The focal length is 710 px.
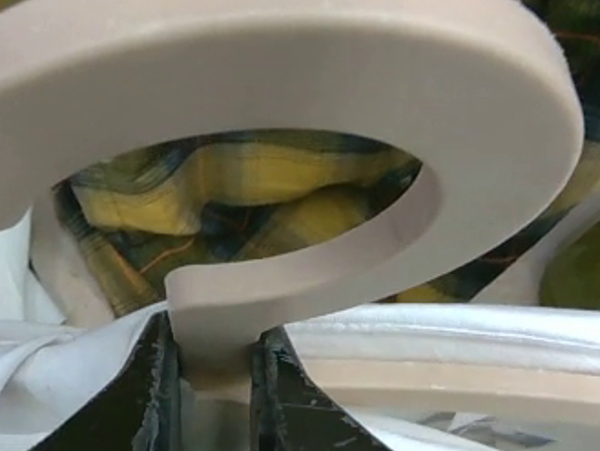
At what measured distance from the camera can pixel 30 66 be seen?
0.064m

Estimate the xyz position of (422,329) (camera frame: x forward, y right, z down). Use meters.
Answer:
(0.176, 0.029, 0.025)

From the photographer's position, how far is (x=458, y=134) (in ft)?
0.274

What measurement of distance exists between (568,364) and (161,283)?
31.6cm

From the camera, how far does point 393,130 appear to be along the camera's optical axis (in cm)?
8.2

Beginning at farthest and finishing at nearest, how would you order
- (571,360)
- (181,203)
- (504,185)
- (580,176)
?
(181,203) > (580,176) > (571,360) > (504,185)

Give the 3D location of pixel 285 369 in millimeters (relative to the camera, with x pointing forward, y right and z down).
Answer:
(113, -3, 23)

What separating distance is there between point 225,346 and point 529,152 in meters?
0.070

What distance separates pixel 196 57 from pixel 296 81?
11 millimetres

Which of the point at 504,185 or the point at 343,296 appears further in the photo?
the point at 343,296

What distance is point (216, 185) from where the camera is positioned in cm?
42.1

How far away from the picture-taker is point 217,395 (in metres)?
0.147

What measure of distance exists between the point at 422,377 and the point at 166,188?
24.4 centimetres

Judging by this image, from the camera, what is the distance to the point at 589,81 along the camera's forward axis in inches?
11.24

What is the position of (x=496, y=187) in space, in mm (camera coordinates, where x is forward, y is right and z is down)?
(96, 25, -5)

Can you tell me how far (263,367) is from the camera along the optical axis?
115mm

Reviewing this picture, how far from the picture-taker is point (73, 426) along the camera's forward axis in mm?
87

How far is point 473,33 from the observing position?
0.069 meters

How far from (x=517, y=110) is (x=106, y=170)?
0.310 meters

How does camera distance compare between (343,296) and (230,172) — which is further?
(230,172)

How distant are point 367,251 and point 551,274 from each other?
18.74 inches

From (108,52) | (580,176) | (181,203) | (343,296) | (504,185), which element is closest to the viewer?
(108,52)

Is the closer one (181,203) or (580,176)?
(580,176)
